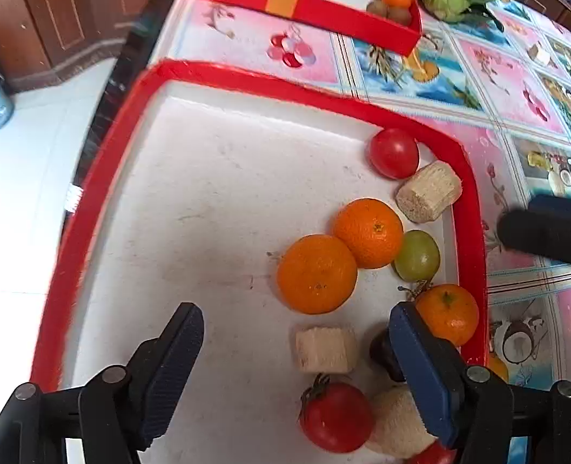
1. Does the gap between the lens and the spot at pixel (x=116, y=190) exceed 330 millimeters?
No
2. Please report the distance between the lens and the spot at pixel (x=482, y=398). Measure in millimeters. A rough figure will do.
I'd estimate 61 millimeters.
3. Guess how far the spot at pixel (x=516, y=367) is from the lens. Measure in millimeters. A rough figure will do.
It's 170 millimeters away.
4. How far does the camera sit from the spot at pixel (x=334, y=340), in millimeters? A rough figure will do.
The depth is 134 millimeters.
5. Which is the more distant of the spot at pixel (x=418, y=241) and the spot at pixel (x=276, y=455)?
The spot at pixel (x=418, y=241) is deeper.
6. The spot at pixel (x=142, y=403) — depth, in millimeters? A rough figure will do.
Its depth is about 66 millimeters.
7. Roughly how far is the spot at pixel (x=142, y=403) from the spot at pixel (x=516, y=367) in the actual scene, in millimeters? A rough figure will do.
About 220 millimeters.
